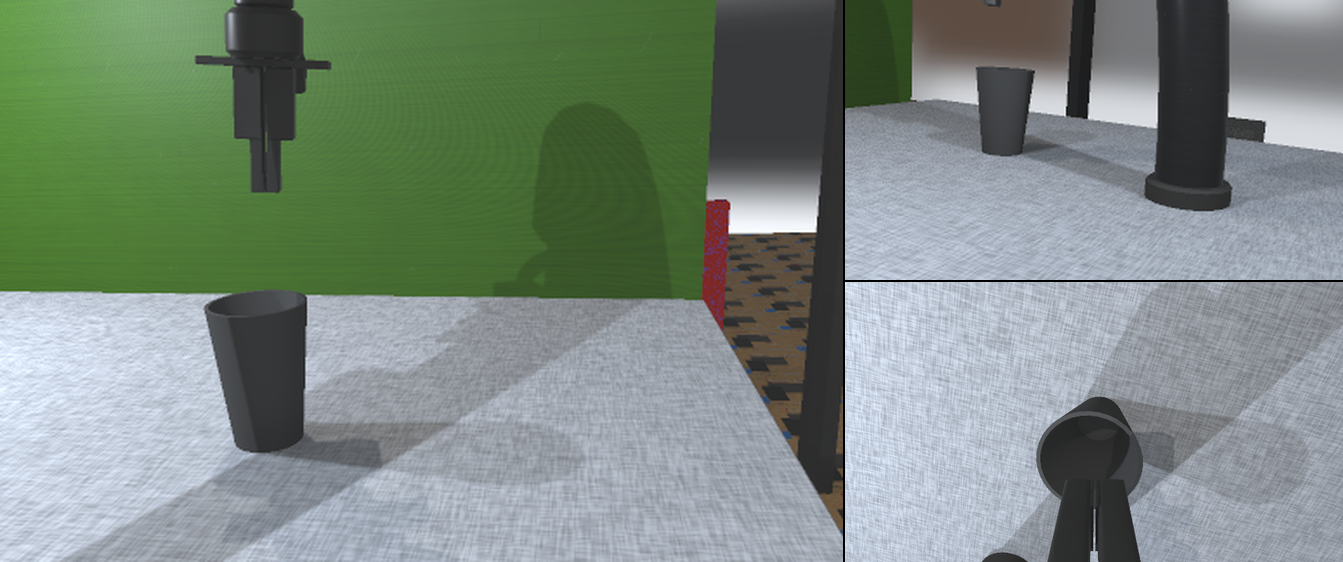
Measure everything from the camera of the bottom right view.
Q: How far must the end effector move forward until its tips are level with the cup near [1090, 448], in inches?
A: Approximately 6.5in
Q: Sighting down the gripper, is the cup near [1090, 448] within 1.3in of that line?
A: No
